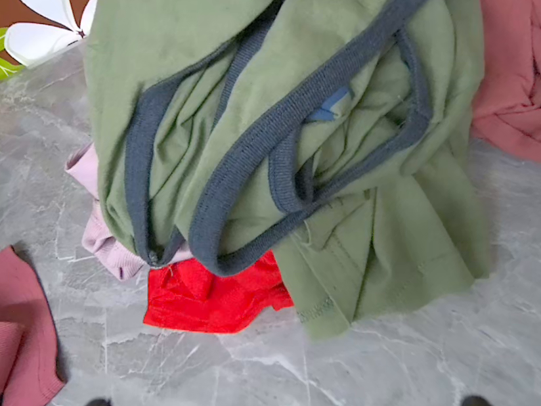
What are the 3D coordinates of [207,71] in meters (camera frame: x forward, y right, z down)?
(0.237, -0.034, -0.067)

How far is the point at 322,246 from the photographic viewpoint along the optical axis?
257 millimetres

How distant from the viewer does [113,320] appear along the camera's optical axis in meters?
0.383

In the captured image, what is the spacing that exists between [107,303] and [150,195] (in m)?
0.166

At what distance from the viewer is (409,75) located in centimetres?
24.4

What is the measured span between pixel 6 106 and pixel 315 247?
1.770ft

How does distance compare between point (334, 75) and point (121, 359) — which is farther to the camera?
point (121, 359)

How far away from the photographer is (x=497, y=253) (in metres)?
0.269

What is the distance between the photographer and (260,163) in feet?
0.752

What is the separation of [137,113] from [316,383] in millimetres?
191

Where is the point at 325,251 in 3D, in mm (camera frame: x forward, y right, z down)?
(261, 33, 26)

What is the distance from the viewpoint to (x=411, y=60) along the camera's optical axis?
0.234 metres

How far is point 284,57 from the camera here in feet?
0.675

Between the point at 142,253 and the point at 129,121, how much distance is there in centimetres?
7.7

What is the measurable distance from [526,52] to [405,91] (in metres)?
0.103

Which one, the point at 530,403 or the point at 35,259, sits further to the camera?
the point at 35,259

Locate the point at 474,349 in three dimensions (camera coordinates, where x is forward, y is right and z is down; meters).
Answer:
(0.258, 0.117, 0.078)

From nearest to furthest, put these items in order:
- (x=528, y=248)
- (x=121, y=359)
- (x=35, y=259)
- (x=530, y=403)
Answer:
(x=530, y=403) → (x=528, y=248) → (x=121, y=359) → (x=35, y=259)

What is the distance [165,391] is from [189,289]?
7.1cm

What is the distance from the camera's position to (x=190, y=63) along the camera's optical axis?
0.221 metres

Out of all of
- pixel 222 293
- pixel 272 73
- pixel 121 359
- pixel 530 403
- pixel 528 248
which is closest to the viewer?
pixel 272 73

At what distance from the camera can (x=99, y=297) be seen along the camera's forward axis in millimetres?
399

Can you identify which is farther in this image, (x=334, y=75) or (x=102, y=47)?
(x=102, y=47)
